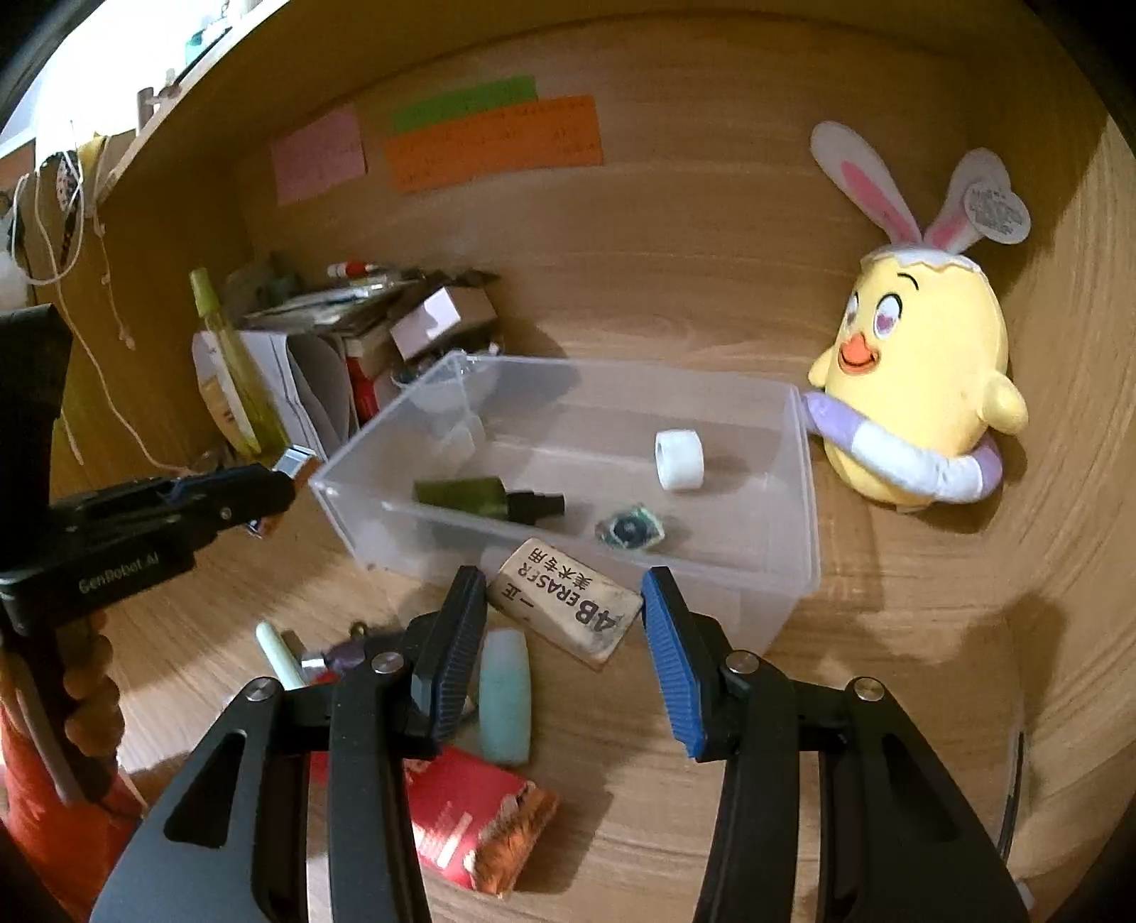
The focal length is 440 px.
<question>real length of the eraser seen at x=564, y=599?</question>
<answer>I'd guess 3.9cm.</answer>
